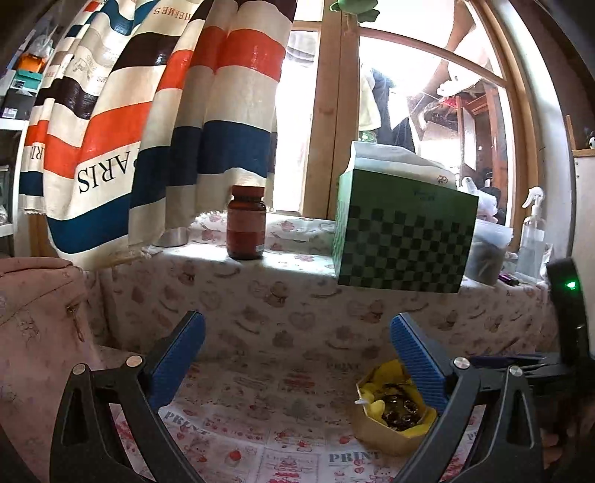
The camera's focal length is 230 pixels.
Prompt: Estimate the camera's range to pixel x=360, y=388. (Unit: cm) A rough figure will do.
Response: about 22 centimeters

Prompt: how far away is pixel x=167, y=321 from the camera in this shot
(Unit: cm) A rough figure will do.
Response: about 32 centimeters

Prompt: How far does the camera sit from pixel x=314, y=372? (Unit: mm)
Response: about 292 millimeters

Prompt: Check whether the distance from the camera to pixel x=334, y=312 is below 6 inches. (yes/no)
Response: no

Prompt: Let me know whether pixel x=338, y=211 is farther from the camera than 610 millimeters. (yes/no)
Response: no

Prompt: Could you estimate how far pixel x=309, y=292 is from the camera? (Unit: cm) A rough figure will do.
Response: about 29 centimeters

